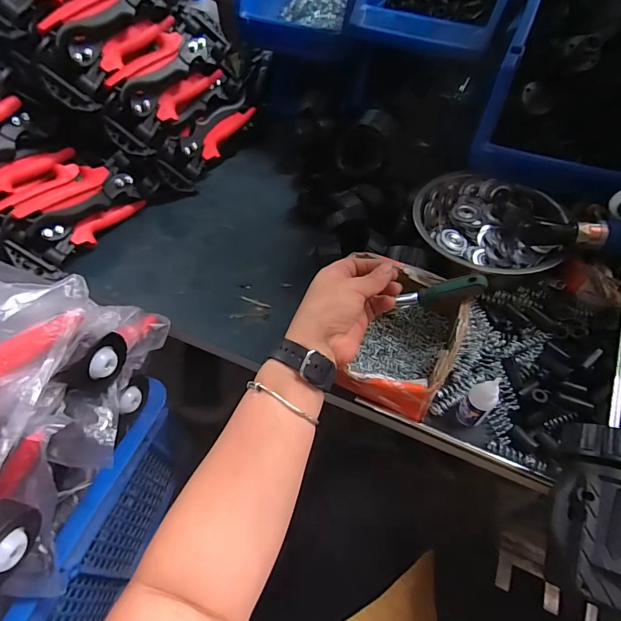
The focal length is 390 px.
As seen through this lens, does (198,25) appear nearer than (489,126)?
No

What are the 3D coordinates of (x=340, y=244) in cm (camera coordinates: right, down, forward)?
(3.6, -8.0, 48.4)

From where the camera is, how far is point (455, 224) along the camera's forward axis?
0.54m

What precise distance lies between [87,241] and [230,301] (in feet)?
0.80

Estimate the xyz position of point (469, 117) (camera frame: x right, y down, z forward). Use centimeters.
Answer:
(20.8, -25.1, 53.3)

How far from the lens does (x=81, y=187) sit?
552mm

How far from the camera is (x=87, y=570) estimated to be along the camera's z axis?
47.3cm

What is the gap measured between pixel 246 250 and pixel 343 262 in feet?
0.73

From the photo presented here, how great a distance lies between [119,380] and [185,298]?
13.5 centimetres

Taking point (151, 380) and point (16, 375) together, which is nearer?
point (16, 375)

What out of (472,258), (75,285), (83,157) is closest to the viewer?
(75,285)

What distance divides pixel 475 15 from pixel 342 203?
1.305 ft

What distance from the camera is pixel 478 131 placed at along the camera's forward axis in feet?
1.66

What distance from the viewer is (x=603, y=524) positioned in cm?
28.1

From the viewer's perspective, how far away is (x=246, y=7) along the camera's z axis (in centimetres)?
64.5

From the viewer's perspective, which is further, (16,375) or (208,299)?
(208,299)

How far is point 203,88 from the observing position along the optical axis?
0.63 metres

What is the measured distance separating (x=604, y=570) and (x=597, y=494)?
0.05 meters

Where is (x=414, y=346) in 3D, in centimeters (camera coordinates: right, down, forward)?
(12.0, 4.2, 46.1)

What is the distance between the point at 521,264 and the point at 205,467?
0.41 meters

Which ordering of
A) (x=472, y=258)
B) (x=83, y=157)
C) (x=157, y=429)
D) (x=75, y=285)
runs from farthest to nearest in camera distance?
(x=83, y=157)
(x=157, y=429)
(x=472, y=258)
(x=75, y=285)

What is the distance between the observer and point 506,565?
44.5 centimetres

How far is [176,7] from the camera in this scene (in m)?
0.60
